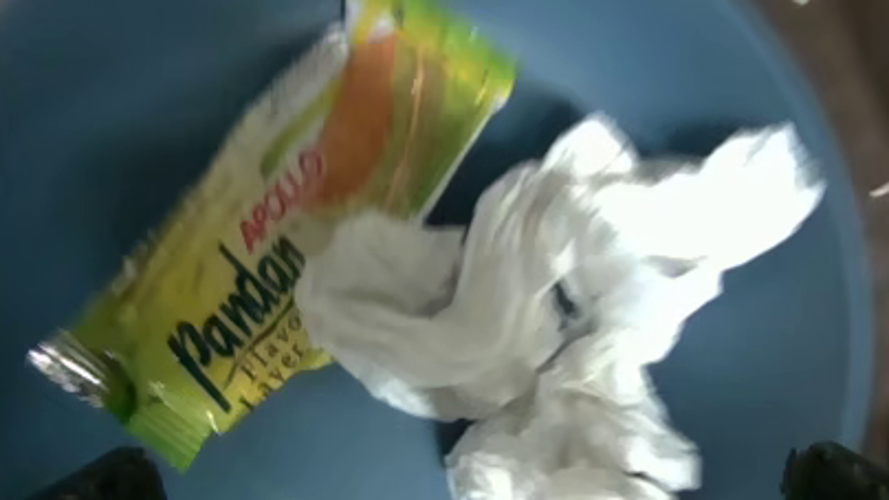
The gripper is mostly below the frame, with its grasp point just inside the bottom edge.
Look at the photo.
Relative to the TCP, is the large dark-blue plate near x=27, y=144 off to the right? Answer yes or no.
No

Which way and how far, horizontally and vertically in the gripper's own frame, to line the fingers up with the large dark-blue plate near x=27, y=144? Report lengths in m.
It's 0.095 metres left and 0.021 metres up in the gripper's frame.

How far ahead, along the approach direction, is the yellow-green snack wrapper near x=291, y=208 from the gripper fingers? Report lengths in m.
0.090 metres ahead.

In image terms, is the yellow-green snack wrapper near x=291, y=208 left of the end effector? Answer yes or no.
Yes

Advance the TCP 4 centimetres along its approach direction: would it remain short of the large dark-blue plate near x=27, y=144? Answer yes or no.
Yes

